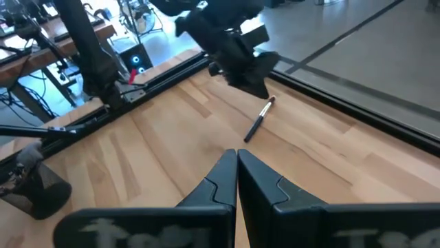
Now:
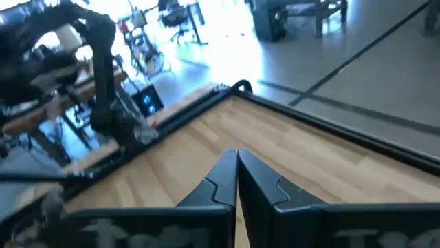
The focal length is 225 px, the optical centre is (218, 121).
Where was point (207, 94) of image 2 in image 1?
[198, 56]
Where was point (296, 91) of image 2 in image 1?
[291, 61]
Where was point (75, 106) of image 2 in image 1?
[58, 62]
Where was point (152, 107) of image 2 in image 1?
[140, 66]
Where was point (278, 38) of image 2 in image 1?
[277, 3]
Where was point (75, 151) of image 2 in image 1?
[60, 110]
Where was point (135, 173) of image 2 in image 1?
[119, 131]
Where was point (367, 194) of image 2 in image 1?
[349, 162]
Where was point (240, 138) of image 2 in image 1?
[229, 102]
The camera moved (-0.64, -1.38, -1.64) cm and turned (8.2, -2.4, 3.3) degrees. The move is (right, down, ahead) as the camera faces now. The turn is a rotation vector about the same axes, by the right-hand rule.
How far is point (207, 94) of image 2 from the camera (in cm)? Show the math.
Match in image 1: (198, 56)
Lens distortion: small
Without the rotation = (198, 56) rotated by (-8.2, 2.4, -3.3) degrees = (205, 91)
Shift in y = 91 - 94 = -3 px, too small to triangulate
Depth by eye ~ 79.1 cm
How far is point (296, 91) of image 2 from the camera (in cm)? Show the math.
Match in image 1: (291, 61)
Lens distortion: small
Without the rotation = (291, 61) rotated by (-8.2, 2.4, -3.3) degrees = (297, 90)
Shift in x = 297 - 296 = 1 px, too small to triangulate
Depth by eye ~ 222.0 cm
